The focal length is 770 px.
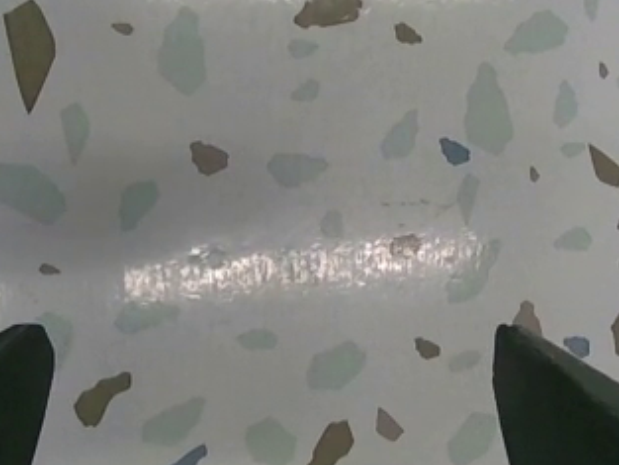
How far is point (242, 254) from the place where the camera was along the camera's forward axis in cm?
22.0

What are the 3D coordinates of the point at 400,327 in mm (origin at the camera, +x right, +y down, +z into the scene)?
(28, 29, 241)

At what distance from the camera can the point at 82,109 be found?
198 mm

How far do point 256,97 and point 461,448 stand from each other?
0.137 meters

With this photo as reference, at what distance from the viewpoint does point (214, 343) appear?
225mm

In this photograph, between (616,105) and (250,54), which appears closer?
(250,54)

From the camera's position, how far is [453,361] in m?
0.250

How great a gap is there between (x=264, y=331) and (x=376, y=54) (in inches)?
3.40

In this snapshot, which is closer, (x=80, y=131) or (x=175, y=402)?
(x=80, y=131)

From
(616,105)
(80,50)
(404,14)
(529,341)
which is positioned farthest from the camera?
(616,105)

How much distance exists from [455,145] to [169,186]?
85 millimetres

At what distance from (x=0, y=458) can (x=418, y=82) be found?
0.149 metres

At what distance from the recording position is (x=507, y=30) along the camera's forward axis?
224 mm

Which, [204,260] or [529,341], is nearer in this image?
[529,341]

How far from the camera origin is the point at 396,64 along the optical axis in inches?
8.56

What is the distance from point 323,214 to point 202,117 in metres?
0.045

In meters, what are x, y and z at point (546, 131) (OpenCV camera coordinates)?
(0.073, -0.031, 0.237)

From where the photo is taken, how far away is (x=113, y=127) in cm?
20.1

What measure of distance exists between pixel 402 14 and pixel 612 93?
0.247 feet

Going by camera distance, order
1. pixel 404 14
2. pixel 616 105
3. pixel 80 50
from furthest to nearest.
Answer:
pixel 616 105
pixel 404 14
pixel 80 50

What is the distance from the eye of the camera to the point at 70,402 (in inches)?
8.59

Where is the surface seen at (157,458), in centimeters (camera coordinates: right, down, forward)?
(-4.5, 6.7, 23.0)

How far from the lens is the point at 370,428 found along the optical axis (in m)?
0.248
